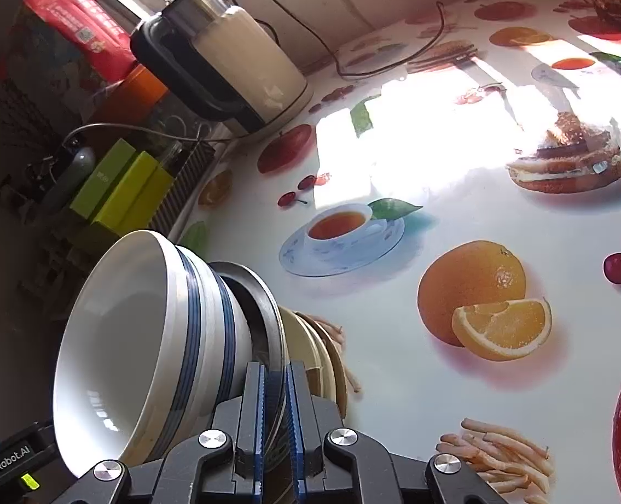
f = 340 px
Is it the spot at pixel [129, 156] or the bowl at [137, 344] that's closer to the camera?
The bowl at [137, 344].

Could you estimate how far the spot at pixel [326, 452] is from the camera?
About 7.2 cm.

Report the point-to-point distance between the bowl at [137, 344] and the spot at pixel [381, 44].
About 52.2 cm.

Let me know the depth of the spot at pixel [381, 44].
About 44.9 cm.

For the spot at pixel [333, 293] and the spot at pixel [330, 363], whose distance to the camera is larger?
The spot at pixel [333, 293].

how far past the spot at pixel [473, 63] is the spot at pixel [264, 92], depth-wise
About 13.5 cm.

